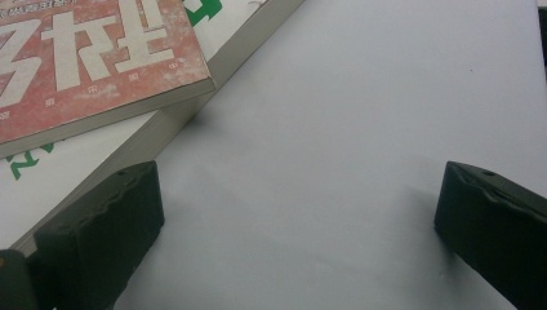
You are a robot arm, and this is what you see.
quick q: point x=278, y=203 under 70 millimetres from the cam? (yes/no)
No
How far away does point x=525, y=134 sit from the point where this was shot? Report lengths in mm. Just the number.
112
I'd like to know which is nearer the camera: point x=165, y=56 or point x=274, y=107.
point x=165, y=56
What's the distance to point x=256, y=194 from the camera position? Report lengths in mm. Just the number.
100
